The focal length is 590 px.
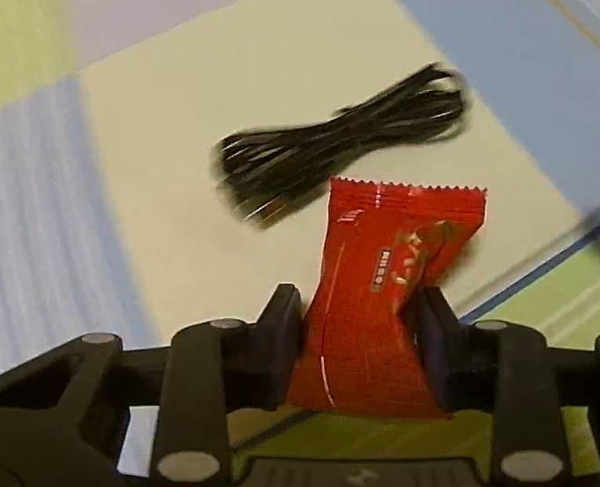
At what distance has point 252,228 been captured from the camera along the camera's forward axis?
0.197 m

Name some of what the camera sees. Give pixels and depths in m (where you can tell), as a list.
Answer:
- red snack packet (388,280): 0.139 m
- checked tablecloth (9,162): 0.215 m
- coiled black cable (345,137)

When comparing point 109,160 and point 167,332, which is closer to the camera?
point 167,332

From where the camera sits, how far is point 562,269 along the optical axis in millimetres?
182

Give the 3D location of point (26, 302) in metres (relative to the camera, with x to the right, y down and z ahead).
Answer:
(-0.095, 0.023, 0.189)

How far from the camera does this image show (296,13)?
241 millimetres

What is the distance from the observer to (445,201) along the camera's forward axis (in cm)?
14.9

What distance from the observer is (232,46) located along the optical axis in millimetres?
234

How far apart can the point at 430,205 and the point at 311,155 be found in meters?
0.053

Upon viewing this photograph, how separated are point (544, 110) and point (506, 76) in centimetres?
2.2

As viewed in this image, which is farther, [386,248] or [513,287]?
[513,287]

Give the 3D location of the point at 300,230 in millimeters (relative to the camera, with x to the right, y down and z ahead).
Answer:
(0, -4, 195)

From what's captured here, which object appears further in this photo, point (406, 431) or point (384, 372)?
point (406, 431)

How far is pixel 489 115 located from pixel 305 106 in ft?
0.232

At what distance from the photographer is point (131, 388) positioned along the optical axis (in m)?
0.098

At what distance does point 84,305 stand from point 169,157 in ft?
0.205

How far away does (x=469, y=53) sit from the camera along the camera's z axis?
0.739 feet

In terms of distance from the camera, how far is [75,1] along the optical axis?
0.839 feet
